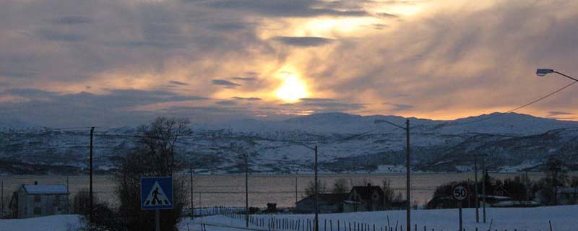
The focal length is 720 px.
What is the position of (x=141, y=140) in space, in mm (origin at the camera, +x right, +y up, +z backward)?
(-15080, -2544, -73312)

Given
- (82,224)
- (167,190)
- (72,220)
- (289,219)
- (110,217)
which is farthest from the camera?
(289,219)

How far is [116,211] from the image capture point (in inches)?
1973

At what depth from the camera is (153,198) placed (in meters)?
19.7

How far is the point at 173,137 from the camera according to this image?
76938mm

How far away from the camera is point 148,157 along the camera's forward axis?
2483 inches

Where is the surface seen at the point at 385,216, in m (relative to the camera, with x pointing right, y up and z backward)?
(10.59, -11.07, -78.88)

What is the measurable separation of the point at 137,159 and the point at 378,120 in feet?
74.8

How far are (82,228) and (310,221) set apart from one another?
29085 mm

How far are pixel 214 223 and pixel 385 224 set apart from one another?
1807 centimetres

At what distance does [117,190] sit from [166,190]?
34.3 m

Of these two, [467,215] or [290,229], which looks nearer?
[290,229]

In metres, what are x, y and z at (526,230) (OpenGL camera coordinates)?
(18.19, -8.83, -55.06)

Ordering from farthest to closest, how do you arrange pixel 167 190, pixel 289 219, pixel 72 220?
pixel 289 219 > pixel 72 220 > pixel 167 190

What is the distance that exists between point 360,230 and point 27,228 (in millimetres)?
26685

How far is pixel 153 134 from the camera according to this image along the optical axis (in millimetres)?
76000

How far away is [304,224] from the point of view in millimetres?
70438

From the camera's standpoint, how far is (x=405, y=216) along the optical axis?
3041 inches

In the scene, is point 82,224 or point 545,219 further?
point 545,219

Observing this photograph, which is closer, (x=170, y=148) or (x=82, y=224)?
(x=82, y=224)

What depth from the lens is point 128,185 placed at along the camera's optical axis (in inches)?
1937

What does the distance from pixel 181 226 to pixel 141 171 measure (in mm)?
8792

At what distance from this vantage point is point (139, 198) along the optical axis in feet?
145
